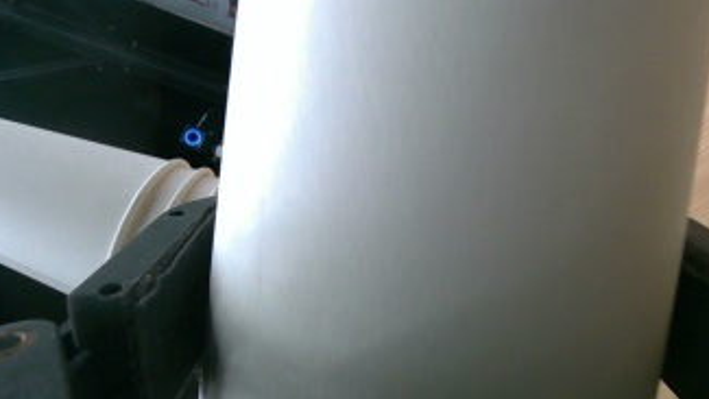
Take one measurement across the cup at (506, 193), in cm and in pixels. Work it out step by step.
Actual size ≈ 6.3 cm
Opposite edges: (225, 165), (686, 212)
Apparent size = √((686 - 225)² + (212 - 165)²) = 463 px
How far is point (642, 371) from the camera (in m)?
0.066
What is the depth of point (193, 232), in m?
0.080
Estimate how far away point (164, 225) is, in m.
0.083
